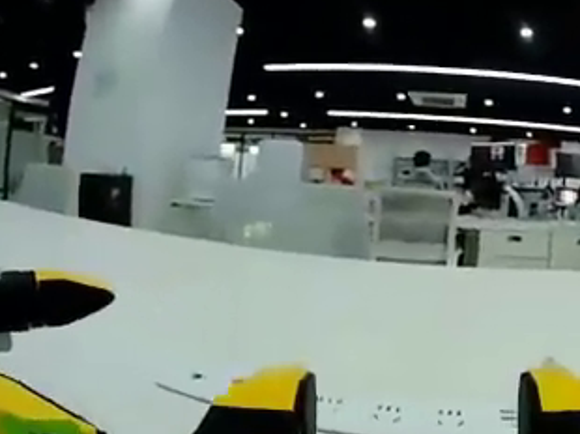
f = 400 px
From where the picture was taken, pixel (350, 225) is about 44.7 in away.
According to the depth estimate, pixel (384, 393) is 11.2 in from the camera.
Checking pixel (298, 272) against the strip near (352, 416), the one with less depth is the strip near (352, 416).
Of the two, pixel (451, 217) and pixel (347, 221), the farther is pixel (451, 217).
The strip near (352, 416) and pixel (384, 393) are 1.7 in apart.
